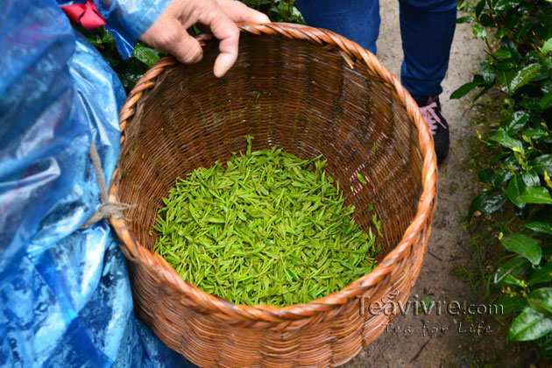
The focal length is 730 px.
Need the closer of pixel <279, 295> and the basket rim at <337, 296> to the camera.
The basket rim at <337, 296>.

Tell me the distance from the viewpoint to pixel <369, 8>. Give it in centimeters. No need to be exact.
About 102 cm from the camera.

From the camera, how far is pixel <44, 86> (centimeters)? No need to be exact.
65 cm from the camera.

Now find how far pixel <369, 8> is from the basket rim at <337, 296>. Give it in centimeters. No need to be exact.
Straight line: 48 cm.

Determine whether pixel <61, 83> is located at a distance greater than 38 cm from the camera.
yes

